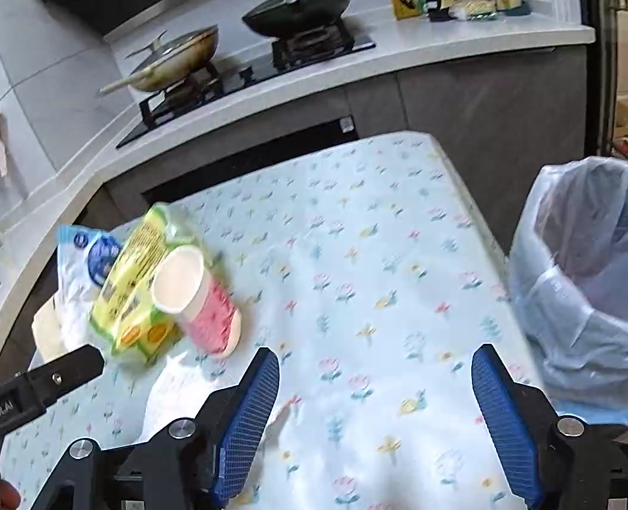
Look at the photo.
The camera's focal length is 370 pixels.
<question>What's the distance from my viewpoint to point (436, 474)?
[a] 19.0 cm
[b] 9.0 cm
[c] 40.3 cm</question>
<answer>[a] 19.0 cm</answer>
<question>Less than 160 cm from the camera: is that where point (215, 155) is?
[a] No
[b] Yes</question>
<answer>[b] Yes</answer>
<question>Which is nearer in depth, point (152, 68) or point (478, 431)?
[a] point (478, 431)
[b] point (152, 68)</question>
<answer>[a] point (478, 431)</answer>
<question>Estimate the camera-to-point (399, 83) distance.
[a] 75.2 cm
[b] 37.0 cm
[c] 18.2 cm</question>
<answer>[a] 75.2 cm</answer>
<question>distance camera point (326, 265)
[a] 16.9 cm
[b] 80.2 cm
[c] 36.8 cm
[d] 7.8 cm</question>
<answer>[c] 36.8 cm</answer>
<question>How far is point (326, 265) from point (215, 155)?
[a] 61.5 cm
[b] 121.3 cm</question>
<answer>[a] 61.5 cm</answer>
